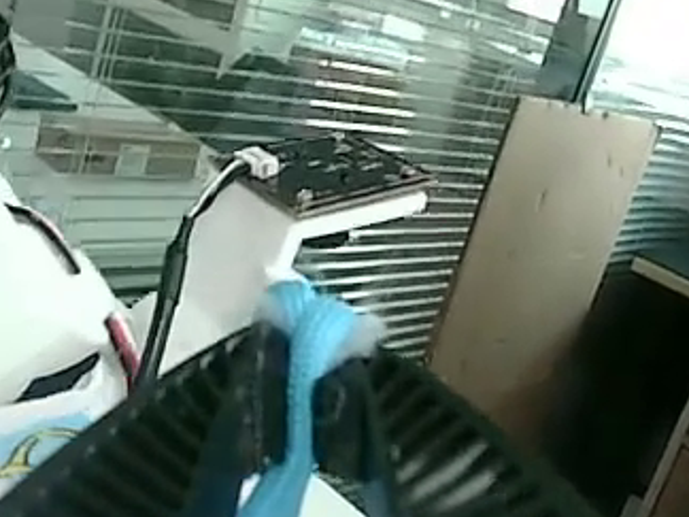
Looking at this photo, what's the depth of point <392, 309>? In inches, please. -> roughly 54.2 in
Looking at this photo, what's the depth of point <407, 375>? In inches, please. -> roughly 4.7 in
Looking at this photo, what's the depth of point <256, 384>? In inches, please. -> roughly 4.9 in
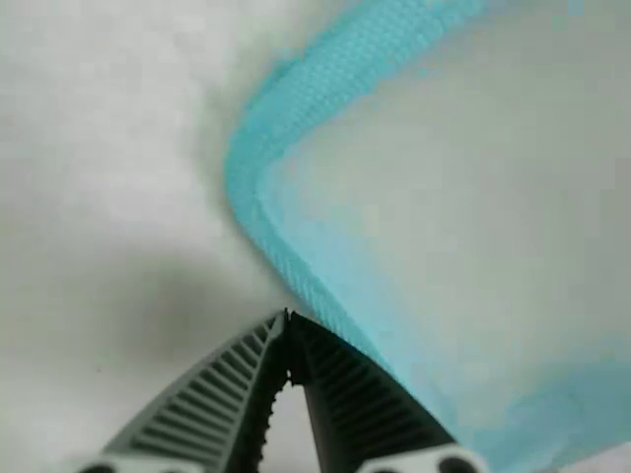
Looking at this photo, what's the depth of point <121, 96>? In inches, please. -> roughly 5.0 in
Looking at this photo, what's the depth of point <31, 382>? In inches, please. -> roughly 6.4 in
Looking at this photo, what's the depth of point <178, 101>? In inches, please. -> roughly 5.1 in
